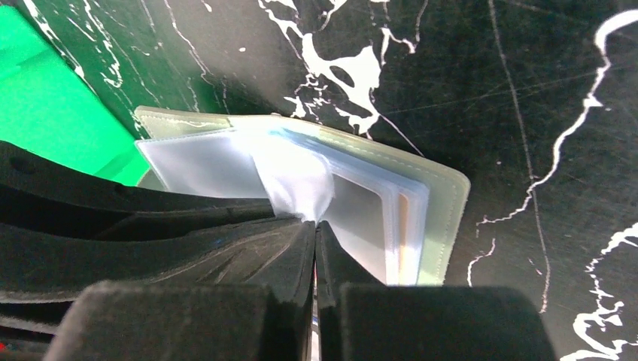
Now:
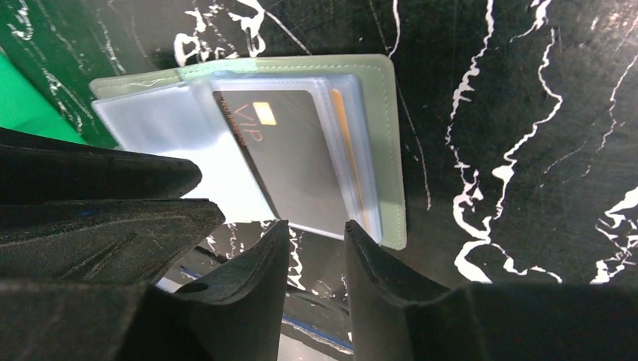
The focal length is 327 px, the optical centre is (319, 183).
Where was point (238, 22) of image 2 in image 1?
[346, 117]
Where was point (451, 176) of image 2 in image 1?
[582, 297]
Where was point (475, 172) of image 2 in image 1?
[619, 303]
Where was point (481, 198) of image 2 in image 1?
[618, 324]
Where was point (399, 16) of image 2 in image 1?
[560, 154]
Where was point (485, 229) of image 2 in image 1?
[614, 348]
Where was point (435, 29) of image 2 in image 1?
[609, 176]
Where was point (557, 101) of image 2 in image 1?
out of view
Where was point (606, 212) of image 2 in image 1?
out of view
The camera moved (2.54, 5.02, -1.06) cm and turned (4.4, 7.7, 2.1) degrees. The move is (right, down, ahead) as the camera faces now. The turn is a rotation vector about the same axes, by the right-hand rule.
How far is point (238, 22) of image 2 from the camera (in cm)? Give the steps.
Match in image 1: (346, 117)
Lens distortion: small
Corrected for the turn = (346, 117) rotated by (-4.4, -7.7, -2.1) degrees = (300, 143)
Disparity in y = 143 - 22 = 121 px
Pixels from centre = 143 - 183 = -40 px
Depth = (focal length * move down - pixels from centre * move ahead) / disparity = (327 * 5.02 - (-40) * (-1.06)) / 121 = (1641.54 - 42.4) / 121 = 1599.14 / 121 = 13.2 cm
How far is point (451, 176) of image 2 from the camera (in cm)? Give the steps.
Match in image 1: (582, 297)
Lens distortion: small
Corrected for the turn = (582, 297) rotated by (-4.4, -7.7, -2.1) degrees = (526, 305)
Disparity in y = 305 - 176 = 129 px
Pixels from centre = 305 - 183 = 122 px
Depth = (focal length * move down - pixels from centre * move ahead) / disparity = (327 * 5.02 - 122 * (-1.06)) / 129 = (1641.54 - (-129.32)) / 129 = 1770.86 / 129 = 13.7 cm
